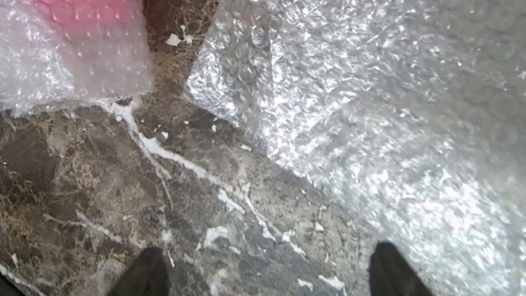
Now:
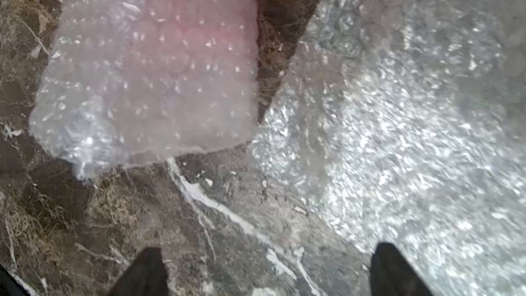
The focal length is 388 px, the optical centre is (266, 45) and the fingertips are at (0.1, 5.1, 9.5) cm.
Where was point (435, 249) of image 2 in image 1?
[355, 156]
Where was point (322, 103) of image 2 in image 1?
[251, 38]
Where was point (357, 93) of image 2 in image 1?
[282, 26]
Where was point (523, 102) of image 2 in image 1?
[426, 16]
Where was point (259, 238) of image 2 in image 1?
[211, 180]
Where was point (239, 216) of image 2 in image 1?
[192, 163]
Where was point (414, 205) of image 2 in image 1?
[336, 120]
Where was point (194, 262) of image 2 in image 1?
[153, 214]
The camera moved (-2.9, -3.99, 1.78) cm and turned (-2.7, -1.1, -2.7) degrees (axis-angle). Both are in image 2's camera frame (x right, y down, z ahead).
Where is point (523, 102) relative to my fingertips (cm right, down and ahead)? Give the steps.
In image 1: (426, 16)
Lens distortion: small
With the camera's turn undone = (426, 16) rotated by (2.7, 1.1, 2.7) degrees = (437, 5)
Disparity in y = 5 − 102 = -97 px
Pixels from centre = 5 − 45 = -40 px
Depth = (focal length × move down − pixels from centre × move ahead) / disparity = (388 × (-3.99) − (-40) × 1.78) / (-97) = (-1548.12 − (-71.2)) / (-97) = -1476.92 / (-97) = 15.2 cm
Right of the camera ≈ 10.1 cm
Down from the camera ≈ 2.1 cm
Offset = (right, down, depth) − fingertips = (10.1, 2.1, 15.2) − (0.1, 5.1, 9.5) = (10.0, -3.0, 5.7) cm
Would closing now pinch that exact spot? no
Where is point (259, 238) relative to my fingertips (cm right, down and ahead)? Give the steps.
In image 1: (211, 180)
Lens distortion: small
With the camera's turn undone = (211, 180) rotated by (2.7, 1.1, 2.7) degrees = (214, 157)
Disparity in y = 157 − 238 = -81 px
Pixels from centre = 157 − 45 = 112 px
Depth = (focal length × move down − pixels from centre × move ahead) / disparity = (388 × (-3.99) − 112 × 1.78) / (-81) = (-1548.12 − 199.36) / (-81) = -1747.48 / (-81) = 21.6 cm
Right of the camera ≈ -0.4 cm
Down from the camera ≈ 10.0 cm
Offset = (right, down, depth) − fingertips = (-0.4, 10.0, 21.6) − (0.1, 5.1, 9.5) = (-0.5, 4.9, 12.1) cm
Would closing now pinch that exact spot? no
